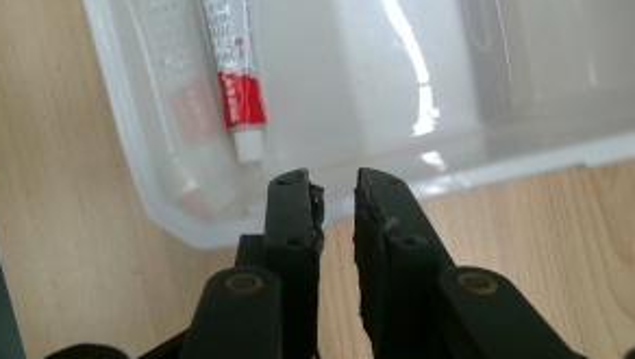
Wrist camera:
**Tell me the distance from the viewpoint to point (x=501, y=53). Report lengths in m. Number only.**
0.254

**In this picture, how far from the camera is point (x=11, y=7) (m)? Number only.**
0.254

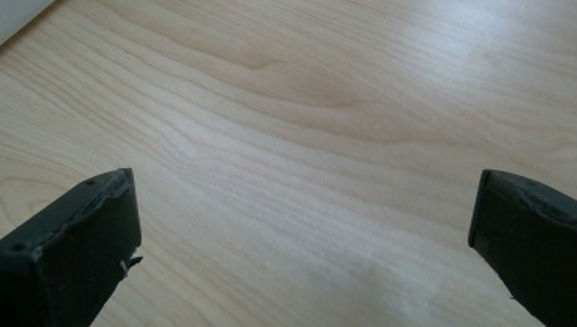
**Tell me the distance from the viewpoint to point (x=364, y=144). Report lengths in m. Number only.**
0.166

**In this picture, how far from the camera is point (x=489, y=53) (m)? Number only.**
0.195

